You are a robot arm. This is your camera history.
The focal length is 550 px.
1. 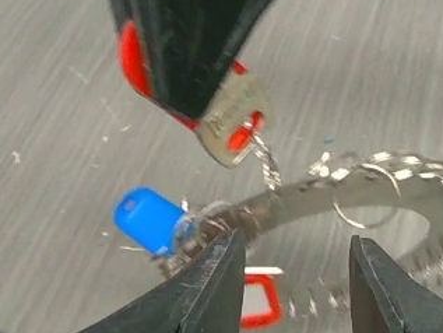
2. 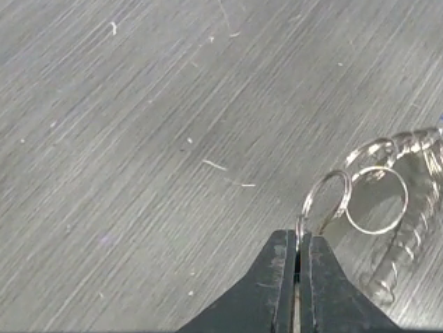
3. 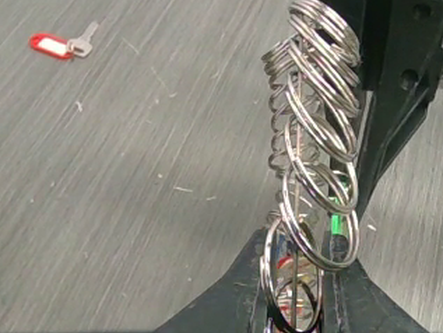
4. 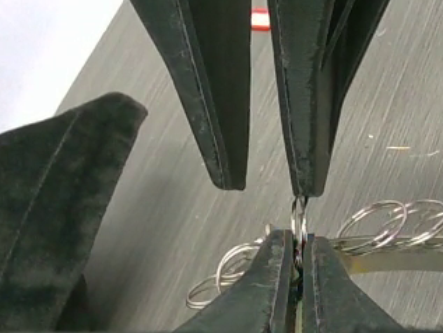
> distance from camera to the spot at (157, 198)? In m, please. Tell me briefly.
Estimated at 0.489 m.
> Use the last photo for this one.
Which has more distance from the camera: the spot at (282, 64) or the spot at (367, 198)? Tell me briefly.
The more distant is the spot at (367, 198).
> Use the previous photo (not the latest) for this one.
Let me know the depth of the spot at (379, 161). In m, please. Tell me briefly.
About 0.256 m from the camera.
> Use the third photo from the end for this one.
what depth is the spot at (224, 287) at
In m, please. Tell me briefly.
Roughly 0.328 m.
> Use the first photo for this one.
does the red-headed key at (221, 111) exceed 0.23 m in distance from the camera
no
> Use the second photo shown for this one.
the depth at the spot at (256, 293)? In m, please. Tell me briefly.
The spot at (256, 293) sits about 0.098 m away.
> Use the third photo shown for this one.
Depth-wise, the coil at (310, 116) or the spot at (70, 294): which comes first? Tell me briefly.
Pretty sure it's the coil at (310, 116).
